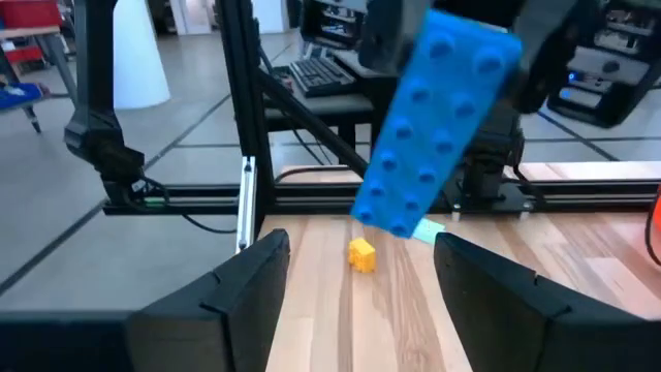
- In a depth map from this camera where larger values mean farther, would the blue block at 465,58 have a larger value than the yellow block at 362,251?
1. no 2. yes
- 1
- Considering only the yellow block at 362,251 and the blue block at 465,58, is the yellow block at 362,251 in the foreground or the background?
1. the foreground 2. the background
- 2
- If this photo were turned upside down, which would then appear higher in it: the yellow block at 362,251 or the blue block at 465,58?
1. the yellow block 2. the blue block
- 1
